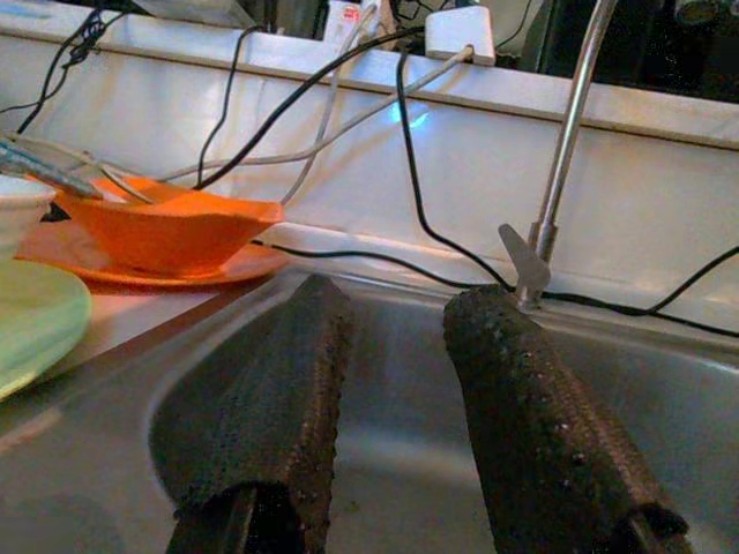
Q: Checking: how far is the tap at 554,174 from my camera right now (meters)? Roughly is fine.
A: 0.45 meters, roughly.
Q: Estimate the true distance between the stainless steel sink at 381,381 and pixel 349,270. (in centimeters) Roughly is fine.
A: That's roughly 12 centimeters.
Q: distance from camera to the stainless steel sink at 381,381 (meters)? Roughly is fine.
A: 0.46 meters, roughly.
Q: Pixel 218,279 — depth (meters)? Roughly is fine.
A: That's 0.35 meters.
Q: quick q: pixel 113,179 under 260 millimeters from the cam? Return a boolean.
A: False
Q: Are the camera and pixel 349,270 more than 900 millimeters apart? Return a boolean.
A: False
